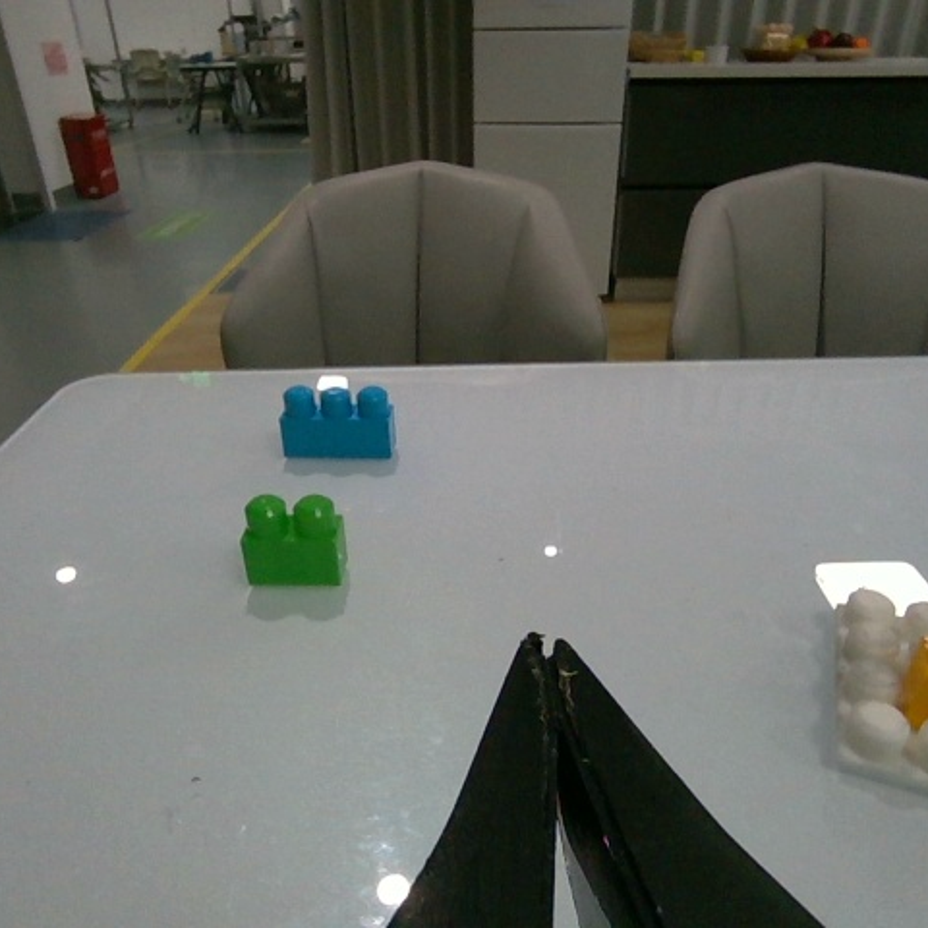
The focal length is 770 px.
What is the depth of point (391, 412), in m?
0.662
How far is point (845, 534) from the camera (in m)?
0.577
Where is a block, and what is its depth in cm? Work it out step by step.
Pixel: (296, 550)
Endpoints: (242, 540), (345, 540)
Size in the image = 345 - 242 = 103 px
Actual size ≈ 6.7 cm
Depth = focal length * actual size / size in the image = 770 * 6.7 / 103 = 50.1 cm
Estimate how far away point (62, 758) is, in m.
0.409
